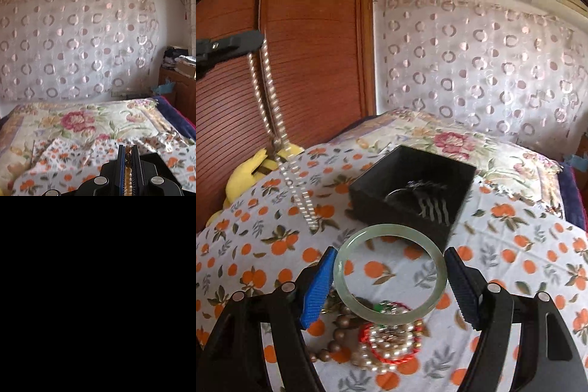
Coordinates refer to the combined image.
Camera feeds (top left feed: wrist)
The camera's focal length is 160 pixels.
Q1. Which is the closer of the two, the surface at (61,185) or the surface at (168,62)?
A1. The surface at (61,185)

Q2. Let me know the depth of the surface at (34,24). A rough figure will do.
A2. About 1.8 meters

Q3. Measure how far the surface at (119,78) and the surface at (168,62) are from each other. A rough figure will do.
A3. About 0.8 meters

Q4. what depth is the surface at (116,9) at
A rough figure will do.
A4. About 1.9 meters

